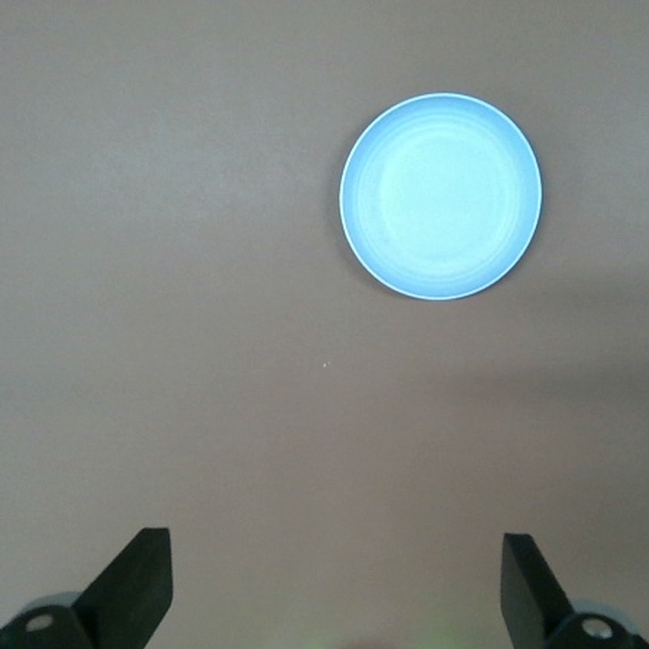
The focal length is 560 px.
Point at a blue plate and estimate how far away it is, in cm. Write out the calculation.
Pixel: (441, 194)
Edge pixels: (441, 93), (441, 300)
Apparent size = 300 - 93 = 207 px
Real size ≈ 20.1 cm
Distance = focal length * real size / apparent size = 560 * 20.1 / 207 = 54.4 cm
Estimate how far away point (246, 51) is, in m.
0.559
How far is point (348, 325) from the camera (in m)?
0.617
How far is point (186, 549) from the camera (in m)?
0.696
